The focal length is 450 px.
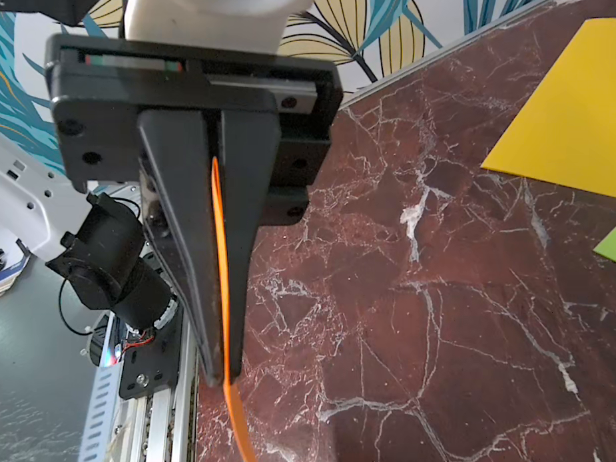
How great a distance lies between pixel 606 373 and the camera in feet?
1.00

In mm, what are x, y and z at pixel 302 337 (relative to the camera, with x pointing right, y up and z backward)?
(-7, -96, -422)

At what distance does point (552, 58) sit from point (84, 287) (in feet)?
1.74

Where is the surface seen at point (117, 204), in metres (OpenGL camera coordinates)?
(-0.190, 0.024, -0.438)

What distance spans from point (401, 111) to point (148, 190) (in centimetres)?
46.0

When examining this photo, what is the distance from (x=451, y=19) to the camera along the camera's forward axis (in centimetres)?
67.3

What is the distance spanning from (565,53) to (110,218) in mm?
495

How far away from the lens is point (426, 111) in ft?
1.82

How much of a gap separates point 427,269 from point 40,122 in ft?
2.04

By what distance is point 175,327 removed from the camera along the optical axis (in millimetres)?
486

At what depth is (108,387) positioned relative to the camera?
477mm

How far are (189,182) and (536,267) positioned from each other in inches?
12.74

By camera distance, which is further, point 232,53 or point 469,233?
point 469,233

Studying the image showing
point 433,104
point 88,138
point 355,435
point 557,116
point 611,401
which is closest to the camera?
point 88,138

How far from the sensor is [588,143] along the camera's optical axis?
42.9 cm

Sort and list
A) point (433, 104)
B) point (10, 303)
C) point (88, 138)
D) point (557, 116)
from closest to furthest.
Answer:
point (88, 138)
point (557, 116)
point (433, 104)
point (10, 303)

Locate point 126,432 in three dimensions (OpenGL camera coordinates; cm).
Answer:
(-18.4, -19.0, -42.5)

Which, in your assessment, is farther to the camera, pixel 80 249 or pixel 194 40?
pixel 80 249

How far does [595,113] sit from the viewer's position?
0.45 meters

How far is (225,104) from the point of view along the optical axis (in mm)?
149

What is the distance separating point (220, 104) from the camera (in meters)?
0.15

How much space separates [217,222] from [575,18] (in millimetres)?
563

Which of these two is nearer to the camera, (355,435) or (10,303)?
(355,435)
